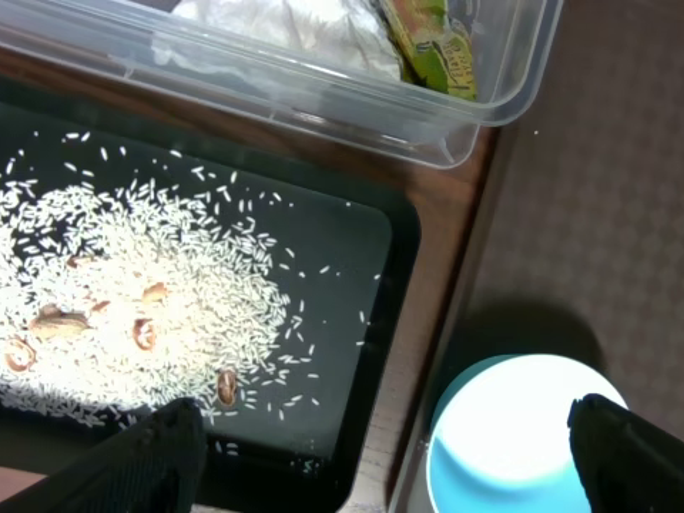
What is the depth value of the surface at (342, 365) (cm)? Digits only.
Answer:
28.5
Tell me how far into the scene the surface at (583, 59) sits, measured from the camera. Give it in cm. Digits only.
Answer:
28.2
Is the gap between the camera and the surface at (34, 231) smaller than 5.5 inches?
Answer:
No
